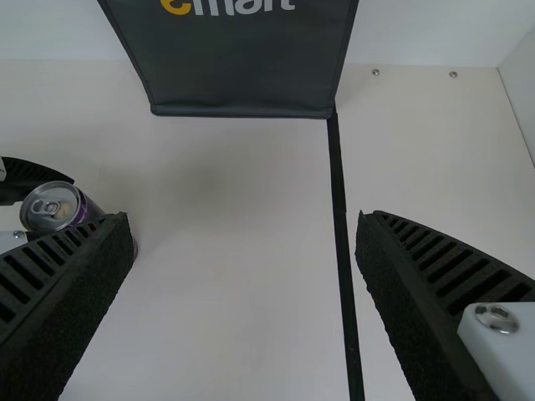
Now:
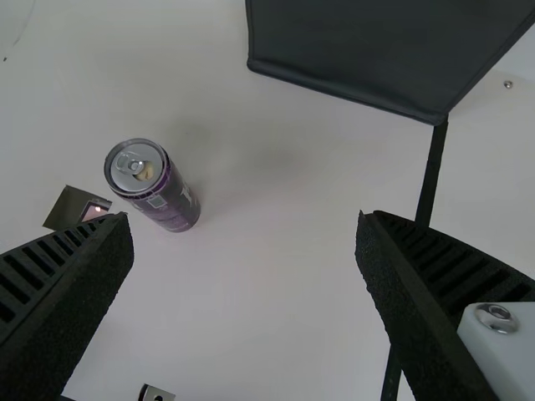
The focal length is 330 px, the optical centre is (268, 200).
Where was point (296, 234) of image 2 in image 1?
[230, 242]
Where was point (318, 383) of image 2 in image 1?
[285, 370]
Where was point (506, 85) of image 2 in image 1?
[375, 73]
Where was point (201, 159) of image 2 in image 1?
[127, 201]
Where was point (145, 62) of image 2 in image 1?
[57, 131]
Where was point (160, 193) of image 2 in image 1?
hidden
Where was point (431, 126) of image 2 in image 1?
[324, 120]
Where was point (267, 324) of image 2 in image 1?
[224, 331]
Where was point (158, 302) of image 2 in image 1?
[113, 343]
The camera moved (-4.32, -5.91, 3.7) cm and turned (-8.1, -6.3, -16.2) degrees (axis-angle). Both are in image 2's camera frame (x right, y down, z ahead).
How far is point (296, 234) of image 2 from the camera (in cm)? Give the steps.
Same point in image 1: (230, 242)
Lens distortion: small
With the camera's turn undone = (230, 242) rotated by (8.1, 6.3, 16.2) degrees = (263, 189)
Disparity in y = 189 - 234 = -45 px
Pixels from centre = 189 - 200 = -11 px
Depth = (focal length * move down - pixels from centre * move ahead) / disparity = (330 * (-5.91) - (-11) * 3.7) / (-45) = (-1950.3 - (-40.7)) / (-45) = -1909.6 / (-45) = 42.4 cm
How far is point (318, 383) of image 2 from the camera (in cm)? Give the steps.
Same point in image 1: (285, 370)
Lens distortion: small
With the camera's turn undone = (285, 370) rotated by (8.1, 6.3, 16.2) degrees = (280, 319)
Disparity in y = 319 - 383 = -64 px
Pixels from centre = 319 - 200 = 119 px
Depth = (focal length * move down - pixels from centre * move ahead) / disparity = (330 * (-5.91) - 119 * 3.7) / (-64) = (-1950.3 - 440.3) / (-64) = -2390.6 / (-64) = 37.4 cm
